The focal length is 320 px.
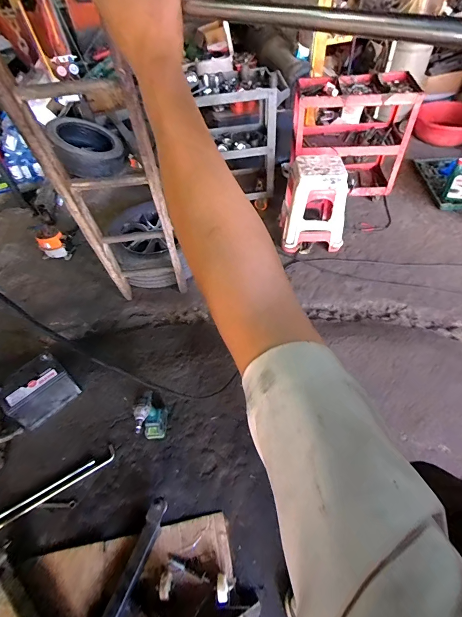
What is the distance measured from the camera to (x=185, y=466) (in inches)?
54.20

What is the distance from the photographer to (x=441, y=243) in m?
2.359

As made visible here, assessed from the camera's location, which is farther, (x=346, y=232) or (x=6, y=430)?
(x=346, y=232)

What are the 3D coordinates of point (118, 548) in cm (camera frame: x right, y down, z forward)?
(-42.4, 90.8, 120.7)

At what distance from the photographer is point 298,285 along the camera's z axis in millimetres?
2170

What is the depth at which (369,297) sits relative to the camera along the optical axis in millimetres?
2041

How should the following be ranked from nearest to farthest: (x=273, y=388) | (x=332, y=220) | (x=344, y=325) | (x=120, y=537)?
1. (x=273, y=388)
2. (x=120, y=537)
3. (x=344, y=325)
4. (x=332, y=220)

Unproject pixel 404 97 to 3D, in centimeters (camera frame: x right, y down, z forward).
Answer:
(111.5, -135.1, 204.6)

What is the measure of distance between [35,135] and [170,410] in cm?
122.0

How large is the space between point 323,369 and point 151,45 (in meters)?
0.292

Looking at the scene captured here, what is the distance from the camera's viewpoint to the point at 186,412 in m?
1.605

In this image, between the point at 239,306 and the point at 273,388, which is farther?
the point at 239,306

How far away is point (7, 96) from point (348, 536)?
1144mm

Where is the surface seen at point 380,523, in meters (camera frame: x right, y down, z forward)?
(0.064, 0.091, 0.136)

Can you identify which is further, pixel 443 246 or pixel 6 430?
pixel 443 246

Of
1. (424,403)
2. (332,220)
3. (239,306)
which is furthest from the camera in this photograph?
(332,220)

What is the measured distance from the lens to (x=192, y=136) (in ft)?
0.836

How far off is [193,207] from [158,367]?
5.287ft

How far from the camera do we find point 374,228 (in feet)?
8.216

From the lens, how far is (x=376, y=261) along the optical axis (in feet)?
7.434

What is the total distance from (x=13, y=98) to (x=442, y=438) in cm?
190.4

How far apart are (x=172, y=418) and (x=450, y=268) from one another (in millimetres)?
2043

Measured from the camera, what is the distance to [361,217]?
2.549m
